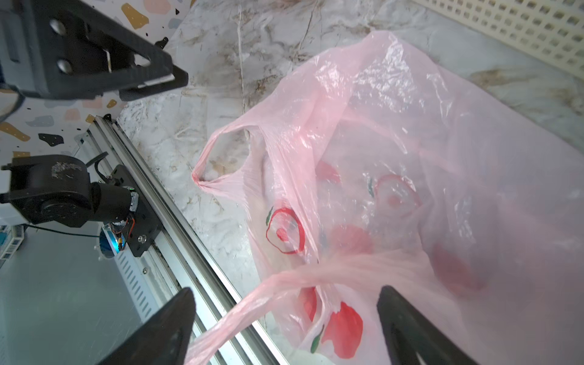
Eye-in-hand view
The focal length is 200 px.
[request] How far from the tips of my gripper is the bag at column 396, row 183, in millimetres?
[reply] Around 197 mm.
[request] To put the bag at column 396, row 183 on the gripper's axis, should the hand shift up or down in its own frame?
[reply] Down.
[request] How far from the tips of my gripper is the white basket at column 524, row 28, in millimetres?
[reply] Around 354 mm.
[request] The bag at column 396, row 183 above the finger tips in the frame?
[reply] Yes.
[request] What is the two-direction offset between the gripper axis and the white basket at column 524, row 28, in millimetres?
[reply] Right 256 mm, up 127 mm.
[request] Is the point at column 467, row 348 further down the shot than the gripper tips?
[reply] Yes.
